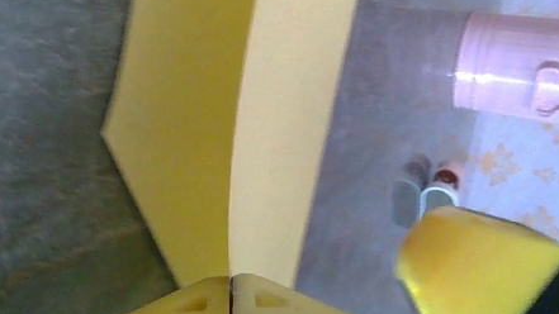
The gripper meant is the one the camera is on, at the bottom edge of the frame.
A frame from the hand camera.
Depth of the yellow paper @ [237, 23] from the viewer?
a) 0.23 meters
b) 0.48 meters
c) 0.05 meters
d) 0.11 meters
d) 0.11 meters
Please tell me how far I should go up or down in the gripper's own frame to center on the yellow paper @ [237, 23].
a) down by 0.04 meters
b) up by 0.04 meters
b) up by 0.04 meters
